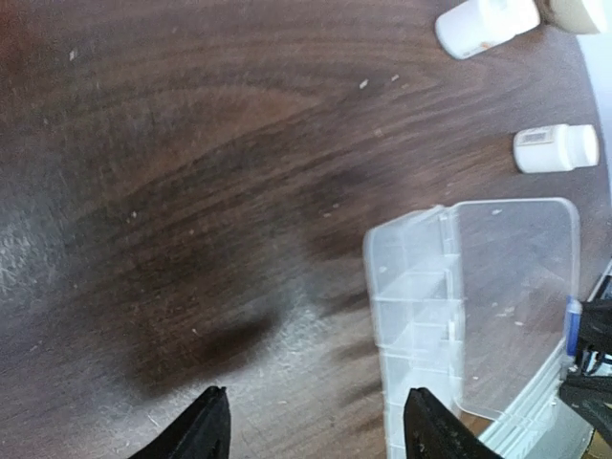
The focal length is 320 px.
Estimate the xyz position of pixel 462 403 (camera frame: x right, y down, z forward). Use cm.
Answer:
(10.5, 11.7, 19.3)

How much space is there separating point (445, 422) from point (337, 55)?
151mm

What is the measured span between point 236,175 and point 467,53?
16.2 cm

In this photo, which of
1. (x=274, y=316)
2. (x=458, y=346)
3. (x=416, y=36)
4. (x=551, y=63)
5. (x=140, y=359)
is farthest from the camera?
(x=551, y=63)

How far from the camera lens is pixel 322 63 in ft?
0.436

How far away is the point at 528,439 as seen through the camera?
26.1 centimetres

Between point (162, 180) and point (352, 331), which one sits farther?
point (352, 331)

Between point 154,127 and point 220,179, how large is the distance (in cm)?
3.3

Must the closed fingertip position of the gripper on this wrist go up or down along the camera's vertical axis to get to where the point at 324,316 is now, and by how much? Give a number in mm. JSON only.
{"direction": "up", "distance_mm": 19}

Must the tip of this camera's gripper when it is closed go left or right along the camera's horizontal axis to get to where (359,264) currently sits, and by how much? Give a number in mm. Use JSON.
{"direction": "right", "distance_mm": 19}

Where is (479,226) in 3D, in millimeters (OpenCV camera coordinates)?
(104, -8, 184)

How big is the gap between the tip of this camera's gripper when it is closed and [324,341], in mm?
48

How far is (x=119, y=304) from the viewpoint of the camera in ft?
0.339

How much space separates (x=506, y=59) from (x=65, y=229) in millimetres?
302

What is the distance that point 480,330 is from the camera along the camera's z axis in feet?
0.632

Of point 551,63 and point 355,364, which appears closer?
point 355,364

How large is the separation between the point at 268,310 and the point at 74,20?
0.488ft

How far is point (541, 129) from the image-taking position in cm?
18.2

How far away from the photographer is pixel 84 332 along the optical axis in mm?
97

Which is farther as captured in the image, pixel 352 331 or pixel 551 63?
pixel 551 63

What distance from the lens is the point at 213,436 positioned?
8.2 cm

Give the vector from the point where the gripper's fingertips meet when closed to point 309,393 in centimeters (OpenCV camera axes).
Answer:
(-0.4, 1.9, 4.6)

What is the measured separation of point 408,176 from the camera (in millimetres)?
157

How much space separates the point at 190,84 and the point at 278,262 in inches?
3.15

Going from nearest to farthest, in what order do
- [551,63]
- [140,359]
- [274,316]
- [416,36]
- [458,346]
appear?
[140,359] < [274,316] < [416,36] < [458,346] < [551,63]

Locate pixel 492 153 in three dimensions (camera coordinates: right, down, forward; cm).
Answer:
(12.0, -5.8, 19.0)

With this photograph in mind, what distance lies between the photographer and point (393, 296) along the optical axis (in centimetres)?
14.9
